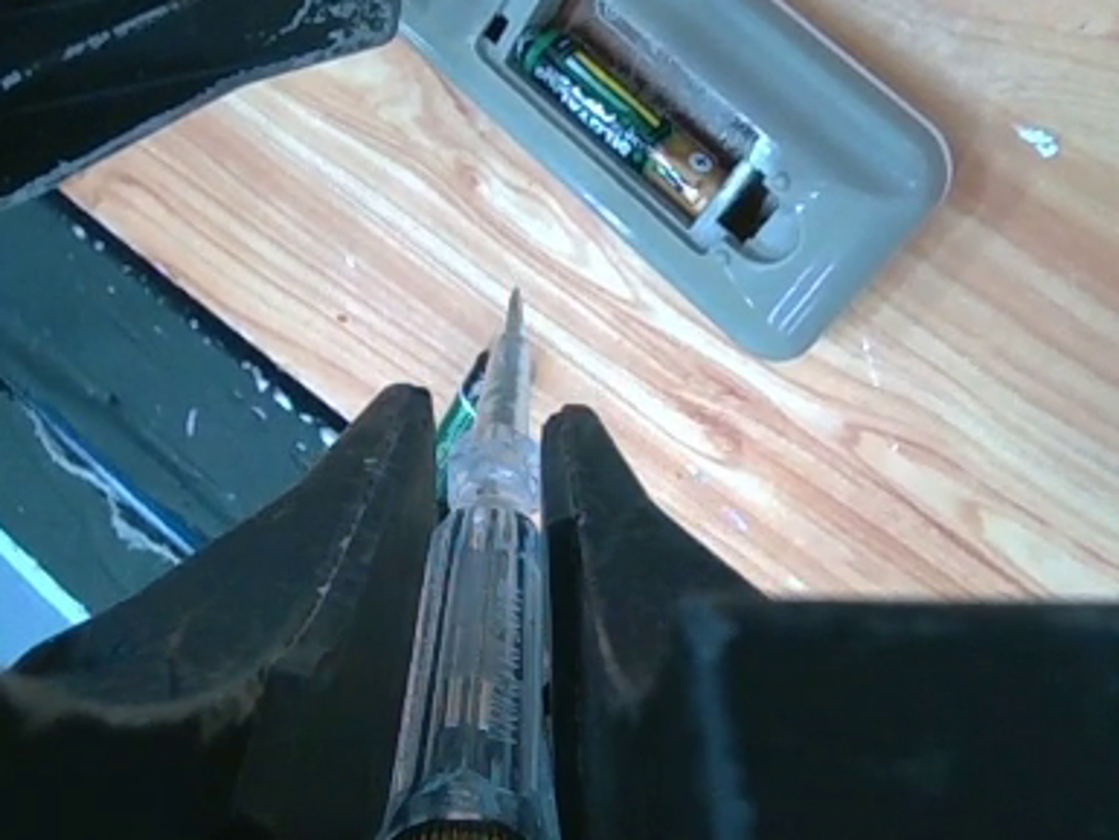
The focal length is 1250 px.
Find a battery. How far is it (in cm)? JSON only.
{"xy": [614, 114], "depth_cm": 21.4}
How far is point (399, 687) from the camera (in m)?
0.100
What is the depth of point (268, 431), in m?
0.315
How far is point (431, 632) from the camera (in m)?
0.104
